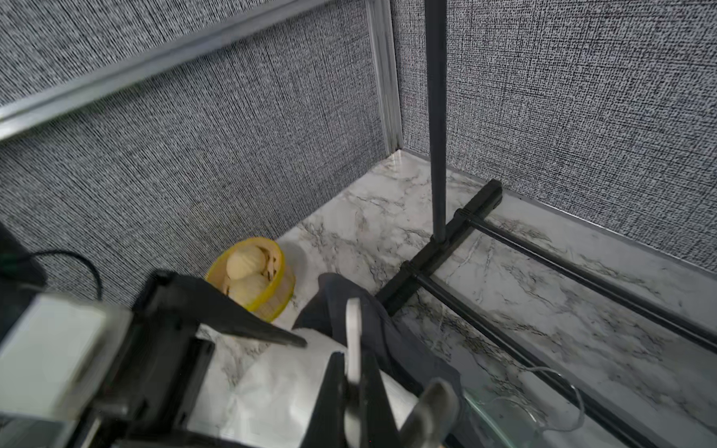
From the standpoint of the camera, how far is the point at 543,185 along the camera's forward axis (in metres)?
0.557

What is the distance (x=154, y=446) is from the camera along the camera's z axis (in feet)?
0.418

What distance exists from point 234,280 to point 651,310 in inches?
26.07

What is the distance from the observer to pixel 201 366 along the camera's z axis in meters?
0.182

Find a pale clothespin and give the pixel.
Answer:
[353,338]

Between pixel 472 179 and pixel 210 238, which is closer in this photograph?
pixel 210 238

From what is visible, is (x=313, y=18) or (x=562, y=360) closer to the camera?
(x=562, y=360)

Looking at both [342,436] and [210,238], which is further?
[210,238]

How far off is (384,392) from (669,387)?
1.580ft

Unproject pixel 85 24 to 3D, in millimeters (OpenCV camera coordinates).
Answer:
(-379, -258, 356)

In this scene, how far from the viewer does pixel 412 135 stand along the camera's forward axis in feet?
2.529

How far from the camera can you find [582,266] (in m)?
0.469

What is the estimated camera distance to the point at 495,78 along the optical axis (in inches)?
20.88

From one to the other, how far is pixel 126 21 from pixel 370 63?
491 mm

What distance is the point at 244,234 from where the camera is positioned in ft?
2.135

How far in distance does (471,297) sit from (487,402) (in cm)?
14.6

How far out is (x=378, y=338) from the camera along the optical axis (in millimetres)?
320

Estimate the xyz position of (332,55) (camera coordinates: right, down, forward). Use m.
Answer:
(-0.060, -0.361, 0.605)
